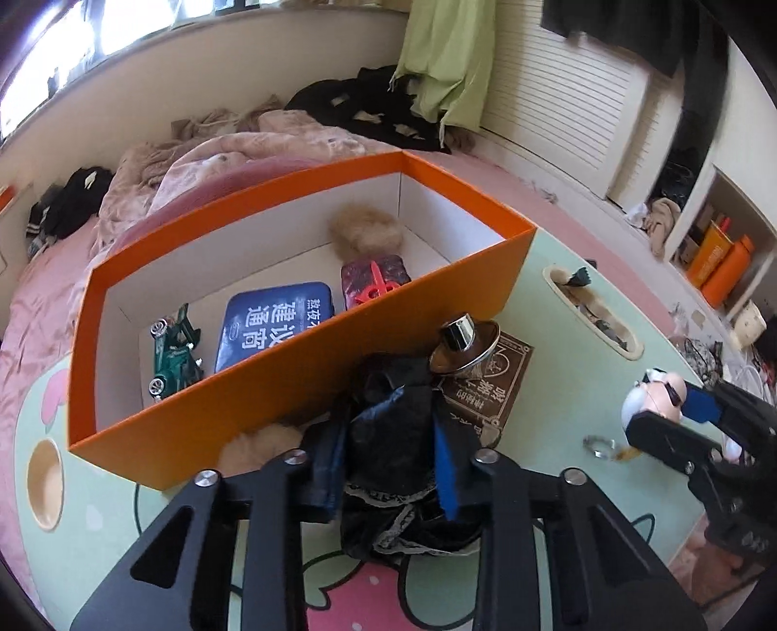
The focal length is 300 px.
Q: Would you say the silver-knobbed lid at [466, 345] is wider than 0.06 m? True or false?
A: False
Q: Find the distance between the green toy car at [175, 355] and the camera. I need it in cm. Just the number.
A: 12.9
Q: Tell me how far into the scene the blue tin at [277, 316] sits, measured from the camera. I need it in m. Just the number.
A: 0.147
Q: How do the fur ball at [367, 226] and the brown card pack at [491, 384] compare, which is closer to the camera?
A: brown card pack
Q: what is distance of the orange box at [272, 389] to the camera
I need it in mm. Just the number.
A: 98
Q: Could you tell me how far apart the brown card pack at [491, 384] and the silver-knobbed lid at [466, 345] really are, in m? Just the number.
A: 0.026
